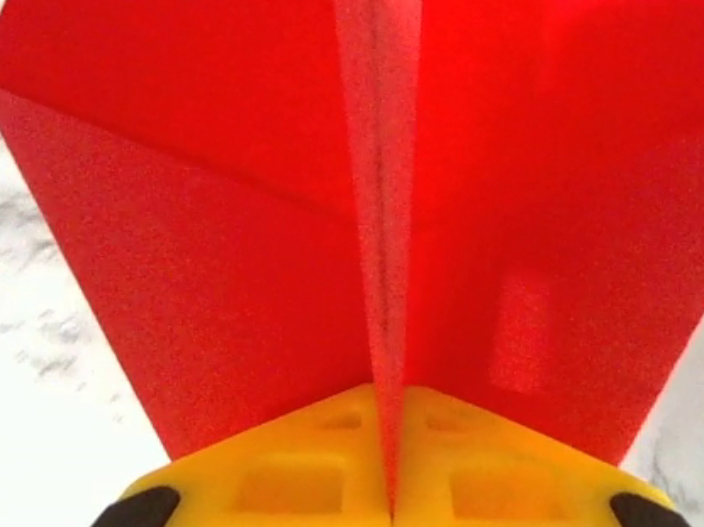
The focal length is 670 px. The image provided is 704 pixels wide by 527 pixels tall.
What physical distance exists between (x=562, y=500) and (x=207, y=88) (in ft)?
0.205

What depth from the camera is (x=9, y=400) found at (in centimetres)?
13.5

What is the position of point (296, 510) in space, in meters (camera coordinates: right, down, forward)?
(-0.006, 0.027, 0.074)

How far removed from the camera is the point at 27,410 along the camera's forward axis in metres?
0.135

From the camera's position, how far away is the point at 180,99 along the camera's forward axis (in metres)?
0.085

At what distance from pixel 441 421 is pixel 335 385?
0.020 m

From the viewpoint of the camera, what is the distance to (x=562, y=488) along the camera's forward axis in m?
0.065

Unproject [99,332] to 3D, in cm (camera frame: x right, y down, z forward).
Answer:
(-5.0, 1.4, 13.6)

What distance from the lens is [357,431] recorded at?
7.8cm

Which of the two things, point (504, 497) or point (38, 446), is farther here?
point (38, 446)

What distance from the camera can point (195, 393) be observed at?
10.3cm

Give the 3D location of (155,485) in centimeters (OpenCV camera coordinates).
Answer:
(-1.9, 2.1, 6.7)

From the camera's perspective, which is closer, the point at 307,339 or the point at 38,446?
the point at 307,339

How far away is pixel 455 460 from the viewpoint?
0.233ft

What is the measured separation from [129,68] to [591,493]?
7.3 cm

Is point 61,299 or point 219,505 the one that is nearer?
point 219,505

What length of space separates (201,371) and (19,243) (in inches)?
2.33

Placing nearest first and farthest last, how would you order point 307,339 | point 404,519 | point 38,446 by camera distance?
point 404,519 < point 307,339 < point 38,446

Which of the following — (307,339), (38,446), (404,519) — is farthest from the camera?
(38,446)

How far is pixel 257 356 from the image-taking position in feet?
0.315

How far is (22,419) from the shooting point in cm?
13.5

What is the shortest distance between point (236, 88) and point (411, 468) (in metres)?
0.050

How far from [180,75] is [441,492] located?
0.192 feet
